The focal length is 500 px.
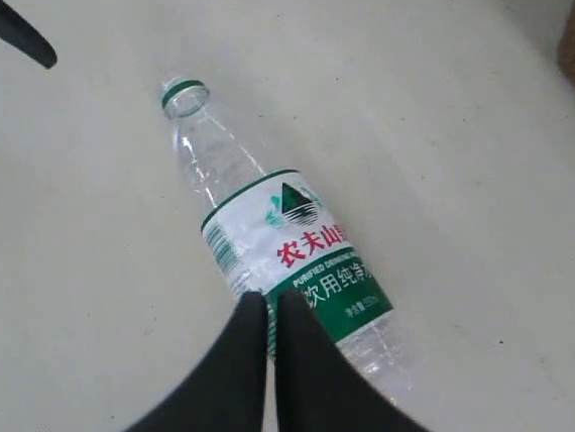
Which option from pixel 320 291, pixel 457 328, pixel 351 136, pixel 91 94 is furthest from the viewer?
pixel 91 94

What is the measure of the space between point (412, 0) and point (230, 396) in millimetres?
325

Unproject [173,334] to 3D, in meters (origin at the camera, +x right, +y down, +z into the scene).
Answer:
(-0.070, 0.072, 0.308)

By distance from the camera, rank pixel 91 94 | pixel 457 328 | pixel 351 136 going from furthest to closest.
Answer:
pixel 91 94, pixel 351 136, pixel 457 328

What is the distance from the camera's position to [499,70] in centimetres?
31.0

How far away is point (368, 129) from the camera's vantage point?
317 mm

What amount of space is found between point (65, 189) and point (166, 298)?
113 mm

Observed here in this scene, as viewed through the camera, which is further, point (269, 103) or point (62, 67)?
point (62, 67)

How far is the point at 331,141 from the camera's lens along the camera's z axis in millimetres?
320

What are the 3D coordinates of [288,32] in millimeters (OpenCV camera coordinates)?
(0, -130, 346)

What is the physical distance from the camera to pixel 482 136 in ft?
0.991

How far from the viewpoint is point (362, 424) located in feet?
0.225

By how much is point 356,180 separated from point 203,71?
138 millimetres

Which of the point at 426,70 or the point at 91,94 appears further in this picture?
the point at 91,94

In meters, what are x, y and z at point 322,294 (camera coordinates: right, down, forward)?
(0.016, 0.037, 0.236)

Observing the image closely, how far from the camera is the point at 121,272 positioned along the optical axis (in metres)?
0.325

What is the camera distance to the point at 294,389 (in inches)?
3.19

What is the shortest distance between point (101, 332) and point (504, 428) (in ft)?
0.774

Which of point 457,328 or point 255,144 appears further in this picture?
point 255,144

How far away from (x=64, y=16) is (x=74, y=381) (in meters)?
0.276

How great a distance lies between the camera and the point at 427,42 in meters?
0.324

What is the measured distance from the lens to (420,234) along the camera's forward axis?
295mm

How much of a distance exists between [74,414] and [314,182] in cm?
20.3
